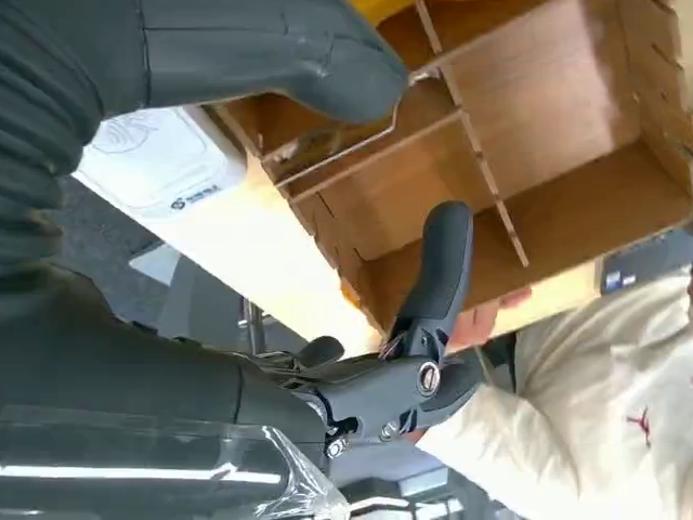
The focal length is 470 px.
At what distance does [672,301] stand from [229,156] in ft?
2.50

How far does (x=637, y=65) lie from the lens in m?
0.23

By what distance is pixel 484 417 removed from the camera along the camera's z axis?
2.159 ft

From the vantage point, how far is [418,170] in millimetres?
274

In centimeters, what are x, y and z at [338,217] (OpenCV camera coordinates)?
(-0.5, -2.7, 29.3)

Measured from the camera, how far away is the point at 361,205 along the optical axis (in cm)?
28.8

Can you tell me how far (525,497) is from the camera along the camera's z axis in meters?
0.64

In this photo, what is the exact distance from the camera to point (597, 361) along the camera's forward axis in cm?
69.7

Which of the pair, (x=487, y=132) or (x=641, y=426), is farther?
(x=641, y=426)

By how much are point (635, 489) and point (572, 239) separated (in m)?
0.56

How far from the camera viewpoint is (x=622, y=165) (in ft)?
0.86

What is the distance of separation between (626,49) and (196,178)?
255mm

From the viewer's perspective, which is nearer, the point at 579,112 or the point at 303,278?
the point at 579,112

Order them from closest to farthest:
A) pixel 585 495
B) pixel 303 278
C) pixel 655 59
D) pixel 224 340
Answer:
pixel 655 59
pixel 303 278
pixel 585 495
pixel 224 340

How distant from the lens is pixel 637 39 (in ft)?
0.73

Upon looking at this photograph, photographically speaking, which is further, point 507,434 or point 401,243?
point 507,434

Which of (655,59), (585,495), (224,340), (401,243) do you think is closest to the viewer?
(655,59)

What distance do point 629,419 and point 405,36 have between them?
26.50 inches

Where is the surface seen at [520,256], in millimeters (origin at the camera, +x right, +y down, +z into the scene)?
(96, -2, 252)

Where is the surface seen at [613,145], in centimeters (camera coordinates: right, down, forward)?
(15.9, -6.8, 26.8)

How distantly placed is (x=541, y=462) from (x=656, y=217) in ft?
1.71

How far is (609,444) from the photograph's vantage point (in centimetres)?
63.9

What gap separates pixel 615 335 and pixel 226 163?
686 mm
